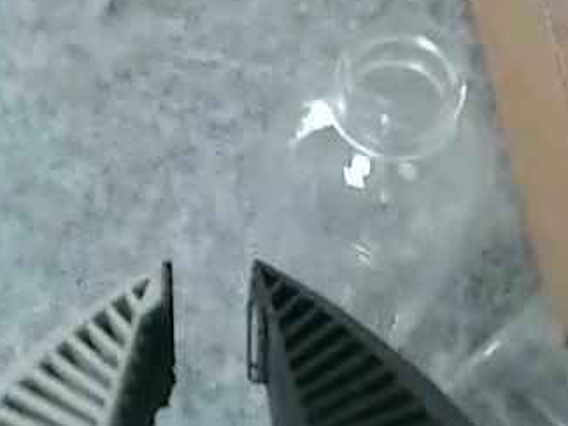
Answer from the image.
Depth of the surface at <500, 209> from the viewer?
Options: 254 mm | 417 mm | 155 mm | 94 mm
254 mm
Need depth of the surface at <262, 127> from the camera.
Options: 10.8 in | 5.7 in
10.8 in
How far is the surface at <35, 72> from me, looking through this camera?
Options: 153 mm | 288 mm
288 mm
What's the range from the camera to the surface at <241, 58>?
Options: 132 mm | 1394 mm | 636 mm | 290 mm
290 mm
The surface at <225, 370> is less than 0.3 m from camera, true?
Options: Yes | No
Yes
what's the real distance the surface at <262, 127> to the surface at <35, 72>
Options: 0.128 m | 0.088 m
0.088 m
